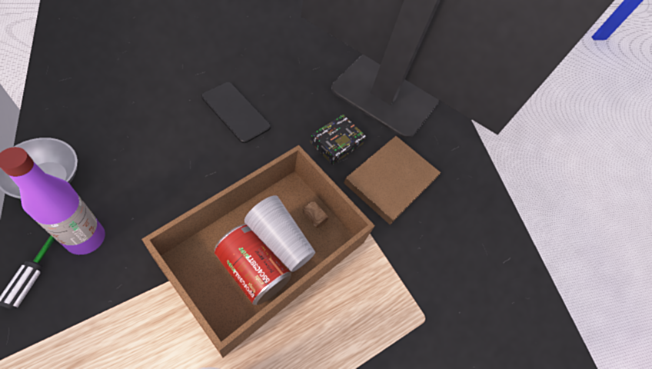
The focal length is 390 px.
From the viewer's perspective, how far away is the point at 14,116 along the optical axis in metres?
1.133

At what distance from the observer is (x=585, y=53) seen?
90.80 inches

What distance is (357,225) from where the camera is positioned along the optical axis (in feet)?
2.250

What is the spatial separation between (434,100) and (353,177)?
0.314m

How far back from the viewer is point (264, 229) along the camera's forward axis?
0.590 meters

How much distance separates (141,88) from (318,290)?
1.808 ft

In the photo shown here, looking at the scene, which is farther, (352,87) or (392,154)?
(352,87)

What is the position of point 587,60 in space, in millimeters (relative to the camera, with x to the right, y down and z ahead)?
(1505, -716, 2274)

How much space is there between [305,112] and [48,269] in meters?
0.539

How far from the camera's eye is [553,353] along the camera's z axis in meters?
0.672

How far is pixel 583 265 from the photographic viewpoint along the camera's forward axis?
61.64 inches

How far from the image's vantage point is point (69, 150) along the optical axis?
0.684 m

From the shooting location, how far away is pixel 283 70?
907 millimetres

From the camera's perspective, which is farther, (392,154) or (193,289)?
(392,154)

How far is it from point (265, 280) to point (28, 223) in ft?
1.336

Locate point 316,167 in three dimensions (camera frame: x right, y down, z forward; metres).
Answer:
(-0.017, -0.031, 0.695)

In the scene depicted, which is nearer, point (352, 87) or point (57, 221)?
point (57, 221)

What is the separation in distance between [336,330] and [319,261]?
0.379ft

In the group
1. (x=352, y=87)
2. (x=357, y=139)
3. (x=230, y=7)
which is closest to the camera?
(x=357, y=139)

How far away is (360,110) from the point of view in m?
0.879

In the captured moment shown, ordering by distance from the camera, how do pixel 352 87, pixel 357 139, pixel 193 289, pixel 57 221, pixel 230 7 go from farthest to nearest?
pixel 230 7
pixel 352 87
pixel 357 139
pixel 193 289
pixel 57 221

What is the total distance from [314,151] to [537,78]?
42.5 cm

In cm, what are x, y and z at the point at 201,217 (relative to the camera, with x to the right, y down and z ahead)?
(-20.3, 5.5, 64.5)
